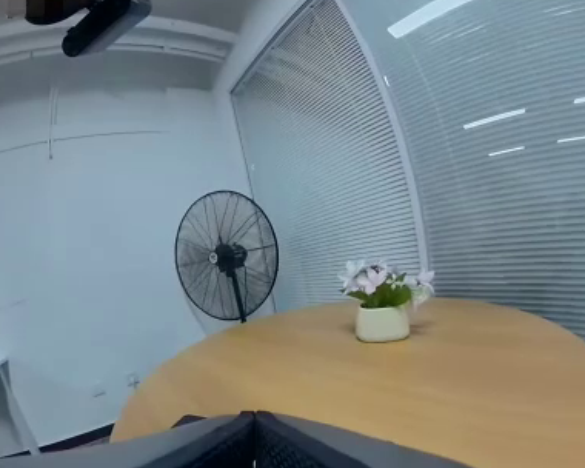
**Question:** Give me the range from the camera to point (265, 271).
**Answer:** Approximately 1386 mm.

**Question:** What's the camera depth reading for point (120, 376)?
**Answer:** Approximately 1049 mm.

**Question:** What's the range from the camera to point (162, 142)?
**Answer:** Approximately 1605 mm.

**Question:** Determine whether point (334, 190) or point (233, 239) is closer to the camera.
**Answer:** Point (334, 190).

**Question:** Of point (471, 270) and point (408, 279), which lies nearer to the camera?
**Answer:** Point (408, 279).

